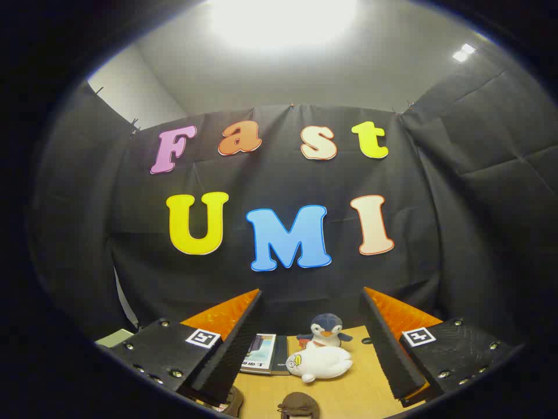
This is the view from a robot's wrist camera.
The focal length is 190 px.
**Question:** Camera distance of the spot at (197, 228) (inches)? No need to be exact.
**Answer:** 32in

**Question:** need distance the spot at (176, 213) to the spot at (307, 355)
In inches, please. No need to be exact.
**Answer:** 34in

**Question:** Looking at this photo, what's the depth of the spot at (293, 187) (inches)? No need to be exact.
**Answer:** 33in

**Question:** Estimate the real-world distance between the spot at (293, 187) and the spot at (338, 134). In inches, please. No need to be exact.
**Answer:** 17in

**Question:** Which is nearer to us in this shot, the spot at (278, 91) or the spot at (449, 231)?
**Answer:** the spot at (449, 231)

